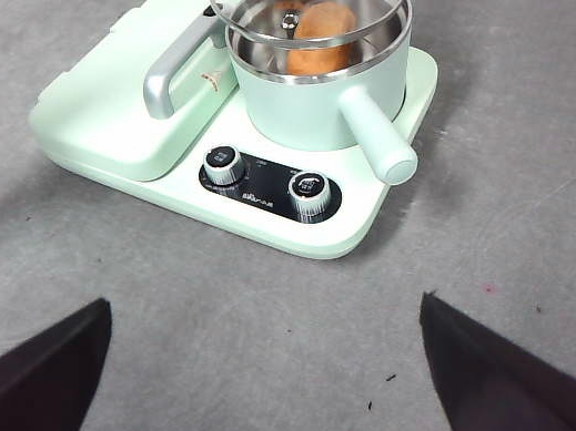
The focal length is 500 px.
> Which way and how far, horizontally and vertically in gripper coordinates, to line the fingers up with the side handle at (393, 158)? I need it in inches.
3.5 in right; 1.2 in down
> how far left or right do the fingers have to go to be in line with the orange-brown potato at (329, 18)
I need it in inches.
2.0 in right
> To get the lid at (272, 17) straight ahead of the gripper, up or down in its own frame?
up
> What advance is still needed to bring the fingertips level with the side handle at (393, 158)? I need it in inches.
8.9 in
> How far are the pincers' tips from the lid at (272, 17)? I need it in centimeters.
34.4 cm
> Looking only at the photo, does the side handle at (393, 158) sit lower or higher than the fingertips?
higher
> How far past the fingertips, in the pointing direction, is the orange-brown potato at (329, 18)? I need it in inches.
13.1 in
